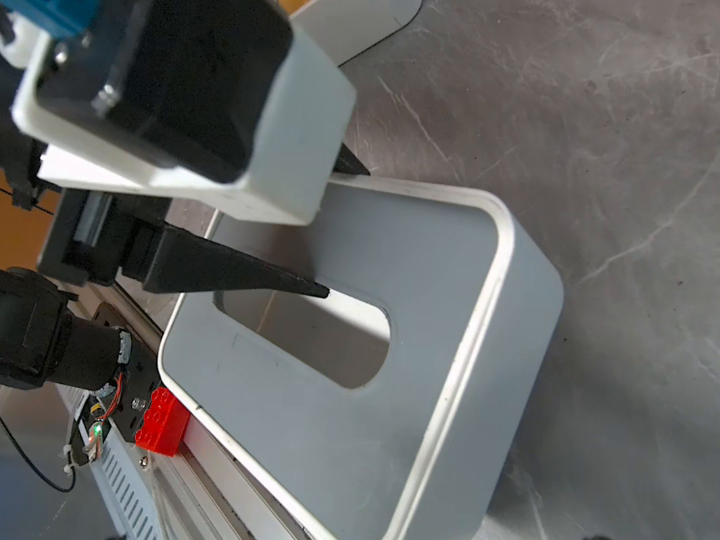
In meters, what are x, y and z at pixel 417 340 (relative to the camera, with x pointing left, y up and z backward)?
(-0.020, -0.023, -0.158)

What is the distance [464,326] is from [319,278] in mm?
72

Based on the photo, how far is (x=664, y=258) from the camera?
0.22 meters

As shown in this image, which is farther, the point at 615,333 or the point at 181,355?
the point at 181,355

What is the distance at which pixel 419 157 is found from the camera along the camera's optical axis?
33.5cm

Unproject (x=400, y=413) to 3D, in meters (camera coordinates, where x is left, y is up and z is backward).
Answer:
(-0.014, -0.046, -0.154)

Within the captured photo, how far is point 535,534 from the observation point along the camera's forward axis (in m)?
0.20

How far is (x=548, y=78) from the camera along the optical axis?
29.5cm

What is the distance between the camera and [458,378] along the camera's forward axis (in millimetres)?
144

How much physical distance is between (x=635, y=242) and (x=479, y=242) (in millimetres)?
119

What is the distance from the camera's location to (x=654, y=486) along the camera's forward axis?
185 millimetres

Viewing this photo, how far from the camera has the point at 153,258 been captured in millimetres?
148

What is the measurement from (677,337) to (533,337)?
0.08 m

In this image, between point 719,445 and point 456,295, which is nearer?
point 456,295

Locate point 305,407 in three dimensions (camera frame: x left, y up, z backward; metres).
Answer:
(0.022, -0.052, -0.180)

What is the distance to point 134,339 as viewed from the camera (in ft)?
1.53

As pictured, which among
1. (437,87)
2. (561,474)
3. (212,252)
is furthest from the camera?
(437,87)

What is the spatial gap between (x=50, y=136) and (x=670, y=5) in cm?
31.4

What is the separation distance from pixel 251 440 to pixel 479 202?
0.429 ft

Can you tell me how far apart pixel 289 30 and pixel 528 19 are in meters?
0.30

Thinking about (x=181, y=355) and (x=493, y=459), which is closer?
(x=493, y=459)

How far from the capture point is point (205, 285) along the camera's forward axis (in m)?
0.16

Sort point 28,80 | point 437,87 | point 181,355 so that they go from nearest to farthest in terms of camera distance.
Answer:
point 28,80
point 181,355
point 437,87
